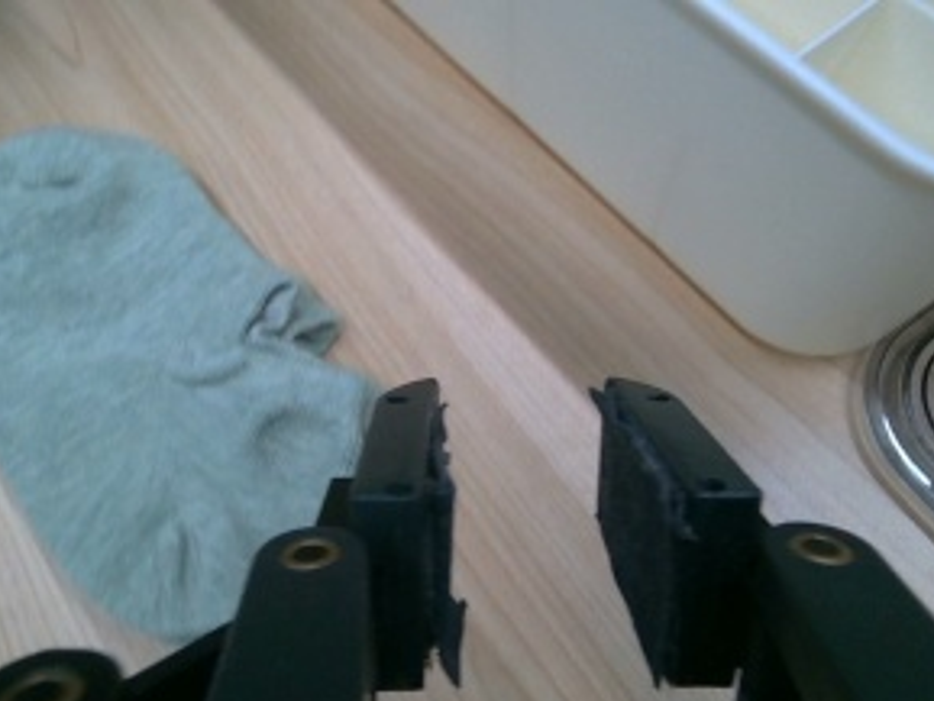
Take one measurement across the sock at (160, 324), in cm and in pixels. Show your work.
Physical size: about 8.9 cm
Edges: (6, 487), (244, 237)
Size in pixels = sqrt((244 - 6)^2 + (487 - 237)^2) = 345 px
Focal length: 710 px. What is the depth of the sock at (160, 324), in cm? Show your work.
Depth = focal length * physical size / size in pixels = 710 * 8.9 / 345 = 18.3 cm
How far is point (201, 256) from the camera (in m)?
0.196
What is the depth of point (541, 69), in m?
0.177
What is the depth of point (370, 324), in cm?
18.7
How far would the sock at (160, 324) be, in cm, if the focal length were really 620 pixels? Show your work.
Depth = focal length * physical size / size in pixels = 620 * 8.9 / 345 = 16.0 cm
